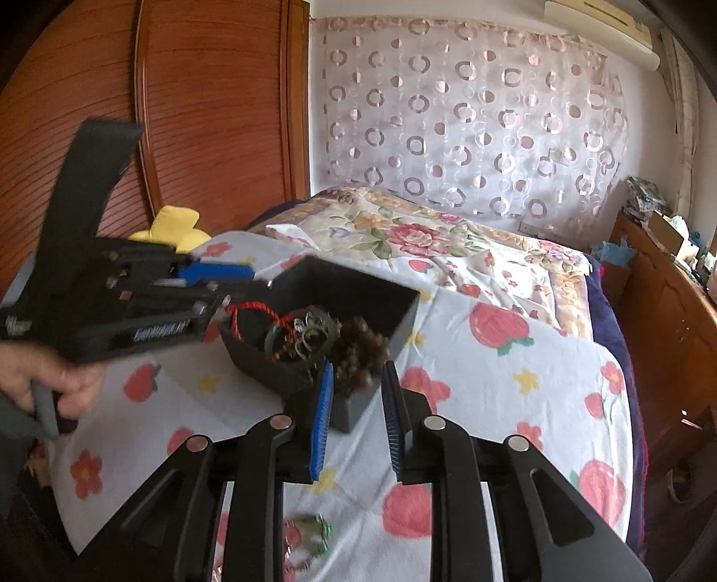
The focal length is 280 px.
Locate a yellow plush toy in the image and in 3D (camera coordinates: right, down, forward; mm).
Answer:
(173, 226), at (-480, -196, 584)

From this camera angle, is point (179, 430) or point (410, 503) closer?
point (410, 503)

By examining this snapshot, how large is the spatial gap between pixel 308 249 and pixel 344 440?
0.973 ft

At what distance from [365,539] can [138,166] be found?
101.2 centimetres

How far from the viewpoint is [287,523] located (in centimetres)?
13.7

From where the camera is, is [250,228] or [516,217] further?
[516,217]

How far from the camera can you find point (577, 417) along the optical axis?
18.7cm

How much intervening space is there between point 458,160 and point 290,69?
4.163ft

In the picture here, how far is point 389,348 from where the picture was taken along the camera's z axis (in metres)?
0.20

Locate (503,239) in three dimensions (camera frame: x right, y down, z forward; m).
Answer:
(0.648, -0.279, 1.084)

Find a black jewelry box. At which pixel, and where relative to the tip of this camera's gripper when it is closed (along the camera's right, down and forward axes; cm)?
(359,287), offset (0.1, -5.1, 13.9)

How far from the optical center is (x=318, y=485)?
16.2 centimetres

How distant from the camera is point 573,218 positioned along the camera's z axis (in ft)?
4.70

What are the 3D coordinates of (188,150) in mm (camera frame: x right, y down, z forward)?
(-582, -523, 713)

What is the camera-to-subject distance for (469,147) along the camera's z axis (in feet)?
5.17

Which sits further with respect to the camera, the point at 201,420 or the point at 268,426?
the point at 201,420

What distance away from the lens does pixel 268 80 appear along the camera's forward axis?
0.86 meters

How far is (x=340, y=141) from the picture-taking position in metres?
1.94

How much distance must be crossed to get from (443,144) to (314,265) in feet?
6.04

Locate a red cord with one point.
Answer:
(257, 306)
